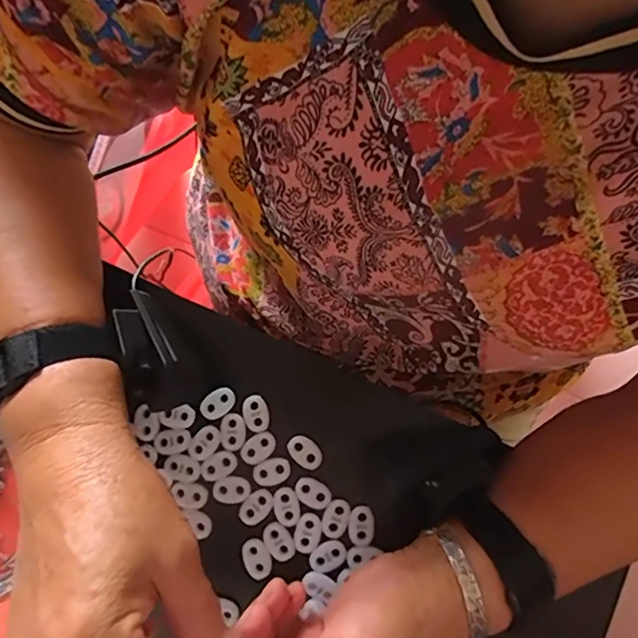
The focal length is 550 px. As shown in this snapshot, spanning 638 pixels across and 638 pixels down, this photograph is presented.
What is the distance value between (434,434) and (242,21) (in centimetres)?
23.7

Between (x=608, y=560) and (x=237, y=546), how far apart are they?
201 mm

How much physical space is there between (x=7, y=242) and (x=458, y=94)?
22.3 centimetres

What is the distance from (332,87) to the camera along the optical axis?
217 millimetres

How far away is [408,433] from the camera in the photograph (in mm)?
338

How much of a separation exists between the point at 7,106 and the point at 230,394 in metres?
0.198

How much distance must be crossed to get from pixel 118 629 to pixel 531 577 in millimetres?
179

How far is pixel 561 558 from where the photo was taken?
257 millimetres

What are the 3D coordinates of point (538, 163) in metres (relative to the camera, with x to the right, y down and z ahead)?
(0.087, -0.062, 0.217)

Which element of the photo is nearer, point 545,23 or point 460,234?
point 545,23

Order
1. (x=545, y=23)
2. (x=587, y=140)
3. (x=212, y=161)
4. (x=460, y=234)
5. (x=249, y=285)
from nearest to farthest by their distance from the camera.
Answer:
(x=545, y=23)
(x=587, y=140)
(x=460, y=234)
(x=212, y=161)
(x=249, y=285)

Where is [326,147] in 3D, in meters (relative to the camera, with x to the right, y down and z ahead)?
(0.003, -0.075, 0.240)

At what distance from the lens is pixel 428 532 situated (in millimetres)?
284

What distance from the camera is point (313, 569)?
32.2 cm

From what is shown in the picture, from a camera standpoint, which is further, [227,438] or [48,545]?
[227,438]

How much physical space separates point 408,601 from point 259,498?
0.393 feet

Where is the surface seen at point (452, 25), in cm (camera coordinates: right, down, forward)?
(4.7, -10.4, 19.4)

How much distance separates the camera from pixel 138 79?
277 millimetres

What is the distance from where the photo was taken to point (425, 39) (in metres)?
0.198

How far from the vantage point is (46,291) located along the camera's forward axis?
0.267m

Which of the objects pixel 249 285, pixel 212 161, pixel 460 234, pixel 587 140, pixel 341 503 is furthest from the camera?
pixel 249 285

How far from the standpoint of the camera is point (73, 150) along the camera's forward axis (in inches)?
12.83

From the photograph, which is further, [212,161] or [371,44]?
[212,161]
